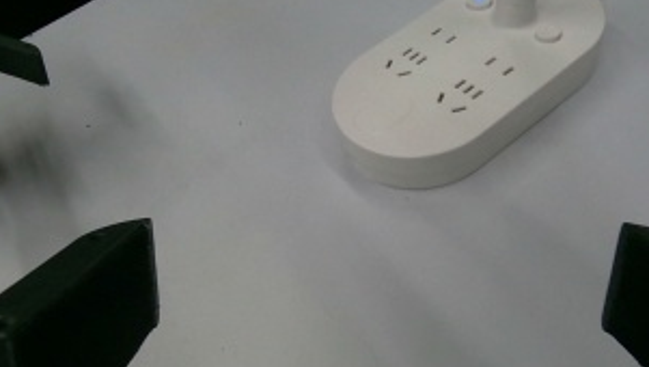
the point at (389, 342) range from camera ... 21.8 cm
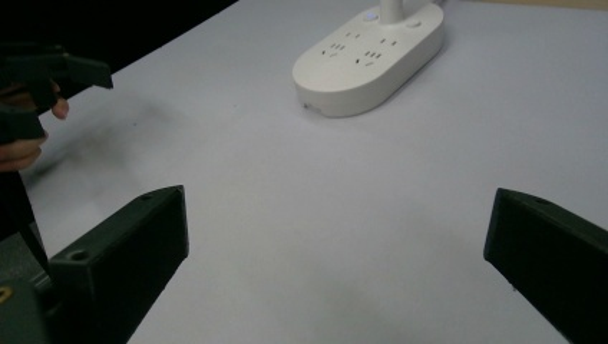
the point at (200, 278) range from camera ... 21.4 cm
